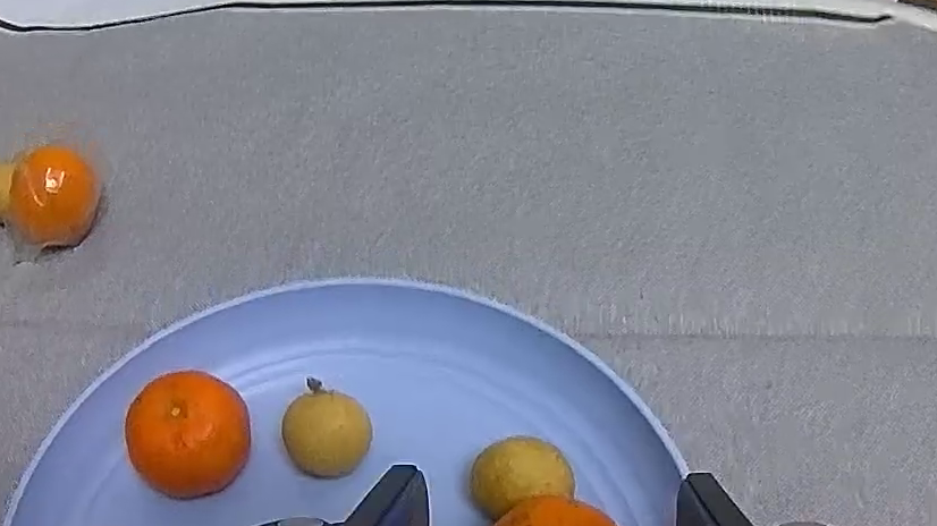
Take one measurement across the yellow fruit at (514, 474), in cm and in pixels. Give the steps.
True size ≈ 2.8 cm
Endpoints: (470, 487), (567, 460)
Apparent size = √((567 − 470)² + (487 − 460)²) = 101 px
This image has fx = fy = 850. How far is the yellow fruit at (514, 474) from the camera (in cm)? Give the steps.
Depth = focal length × true size ÷ apparent size = 850 × 2.8 ÷ 101 = 23.6 cm
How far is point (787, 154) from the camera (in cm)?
35.0
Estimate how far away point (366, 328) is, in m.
0.27
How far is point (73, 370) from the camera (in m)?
0.27
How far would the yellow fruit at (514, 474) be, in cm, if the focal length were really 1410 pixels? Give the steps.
Depth = focal length × true size ÷ apparent size = 1410 × 2.8 ÷ 101 = 39.1 cm
